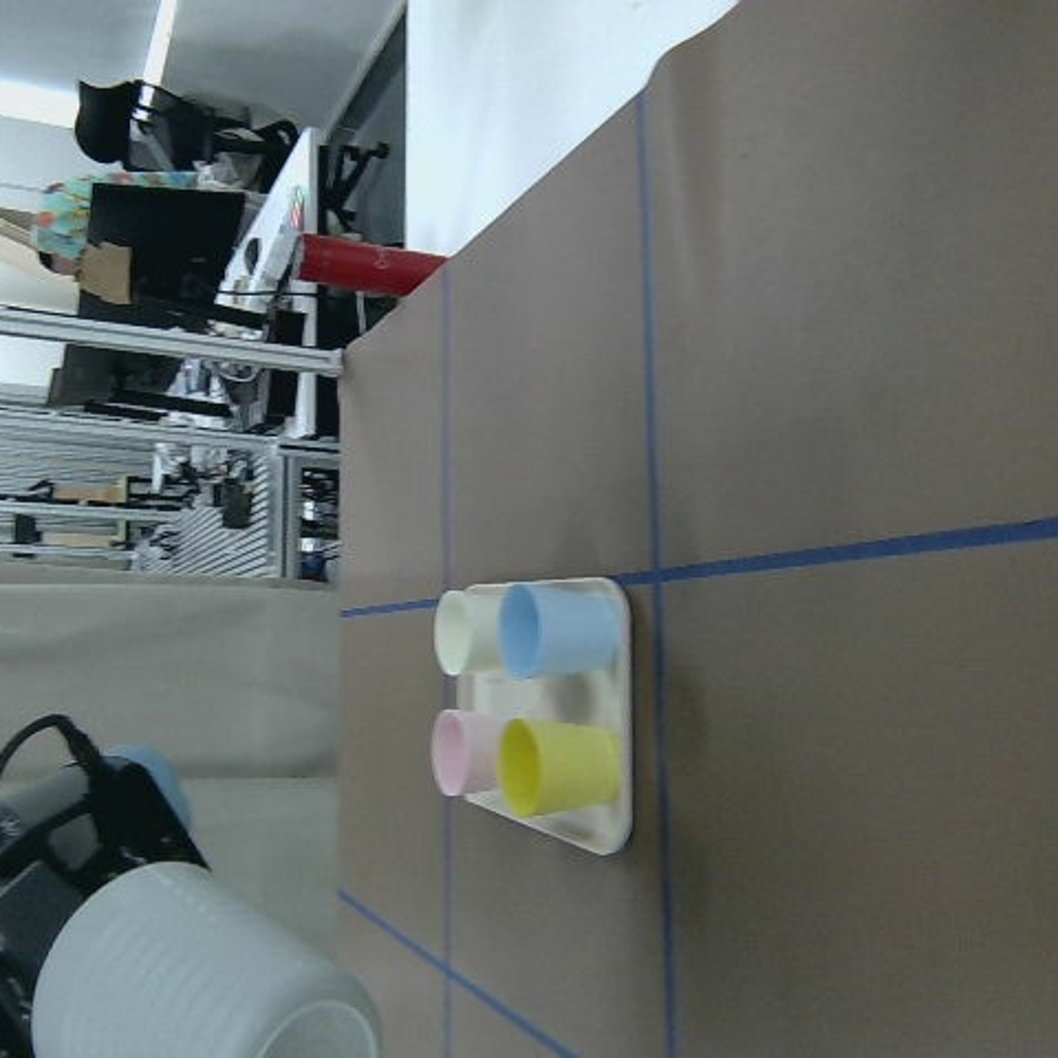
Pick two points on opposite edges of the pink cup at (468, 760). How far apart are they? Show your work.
Real size: about 6.7 cm
Edge pixels: (468, 713), (468, 792)
Size in the image = 792 - 713 = 79 px
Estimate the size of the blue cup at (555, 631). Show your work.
Real size: about 9.8 cm
Edge pixels: (499, 631), (622, 631)
Size in the image = 622 - 499 = 123 px
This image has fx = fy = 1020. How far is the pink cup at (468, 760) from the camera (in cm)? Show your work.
Depth = focal length * real size / size in the image = 1020 * 6.7 / 79 = 86.5 cm
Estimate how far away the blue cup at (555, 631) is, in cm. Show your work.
Depth = focal length * real size / size in the image = 1020 * 9.8 / 123 = 81.3 cm
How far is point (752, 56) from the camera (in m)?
0.70
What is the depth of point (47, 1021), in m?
0.36
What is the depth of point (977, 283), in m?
0.53
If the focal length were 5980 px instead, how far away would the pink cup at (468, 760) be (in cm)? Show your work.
Depth = focal length * real size / size in the image = 5980 * 6.7 / 79 = 507.2 cm
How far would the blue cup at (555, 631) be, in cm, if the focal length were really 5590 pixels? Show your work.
Depth = focal length * real size / size in the image = 5590 * 9.8 / 123 = 445.4 cm
